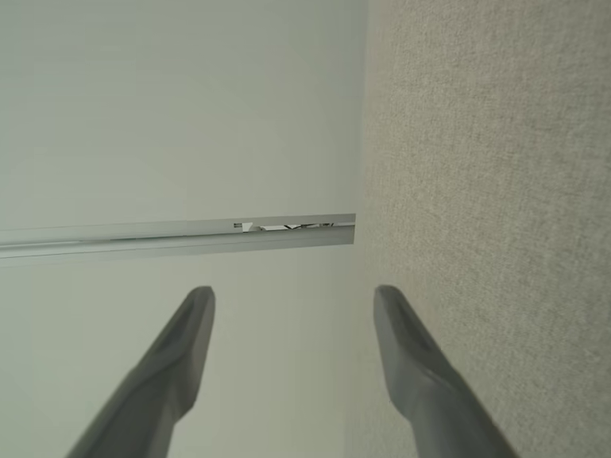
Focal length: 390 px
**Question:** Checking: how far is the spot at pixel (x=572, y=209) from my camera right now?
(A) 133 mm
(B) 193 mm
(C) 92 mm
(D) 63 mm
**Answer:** A

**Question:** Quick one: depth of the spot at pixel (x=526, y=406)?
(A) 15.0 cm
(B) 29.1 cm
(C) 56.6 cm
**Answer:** A

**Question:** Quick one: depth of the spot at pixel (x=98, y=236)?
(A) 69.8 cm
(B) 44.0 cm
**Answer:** A

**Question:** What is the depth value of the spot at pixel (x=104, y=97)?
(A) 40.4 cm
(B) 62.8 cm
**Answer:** B

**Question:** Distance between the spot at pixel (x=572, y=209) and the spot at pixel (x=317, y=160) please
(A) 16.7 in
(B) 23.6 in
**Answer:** B

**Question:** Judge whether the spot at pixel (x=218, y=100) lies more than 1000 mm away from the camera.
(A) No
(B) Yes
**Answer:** A

